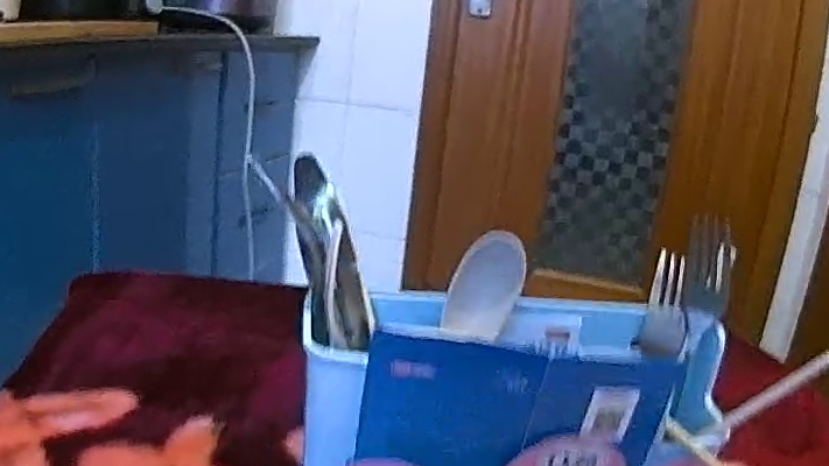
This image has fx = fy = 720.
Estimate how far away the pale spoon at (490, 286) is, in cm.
30.6
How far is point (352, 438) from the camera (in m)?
0.277
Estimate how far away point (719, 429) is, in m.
0.301
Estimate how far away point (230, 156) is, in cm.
134.6
